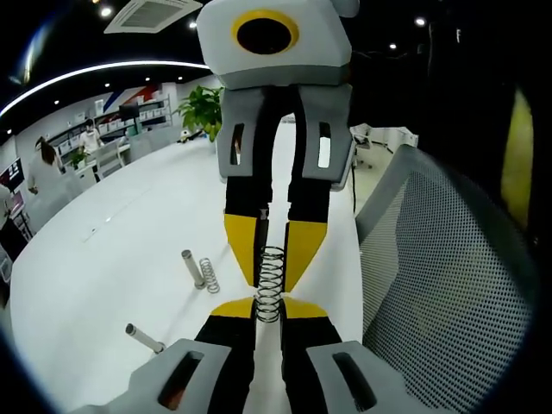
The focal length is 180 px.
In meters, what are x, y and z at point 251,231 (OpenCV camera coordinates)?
(-0.012, 0.010, 0.102)

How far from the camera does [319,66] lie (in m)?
0.069

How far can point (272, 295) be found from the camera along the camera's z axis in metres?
0.110

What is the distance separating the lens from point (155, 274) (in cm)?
21.8

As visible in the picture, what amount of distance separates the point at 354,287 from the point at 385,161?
3.826m

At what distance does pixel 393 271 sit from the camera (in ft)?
0.620

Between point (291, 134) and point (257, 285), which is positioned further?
point (291, 134)

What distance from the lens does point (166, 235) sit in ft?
0.965

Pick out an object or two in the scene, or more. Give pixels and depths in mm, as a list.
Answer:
- loose spring [207, 274]: 220 mm

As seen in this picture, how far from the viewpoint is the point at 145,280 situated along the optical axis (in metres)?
0.206

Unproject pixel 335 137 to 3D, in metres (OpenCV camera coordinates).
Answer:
(0.035, -0.042, 0.089)

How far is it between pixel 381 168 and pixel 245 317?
346.2cm

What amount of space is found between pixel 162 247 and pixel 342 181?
292 millimetres

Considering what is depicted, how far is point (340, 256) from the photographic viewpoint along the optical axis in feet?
0.799

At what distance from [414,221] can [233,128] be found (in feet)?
0.764

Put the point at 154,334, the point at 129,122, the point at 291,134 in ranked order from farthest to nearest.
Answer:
the point at 129,122 → the point at 291,134 → the point at 154,334

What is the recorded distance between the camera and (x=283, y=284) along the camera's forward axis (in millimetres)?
108

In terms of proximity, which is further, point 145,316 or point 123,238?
point 123,238
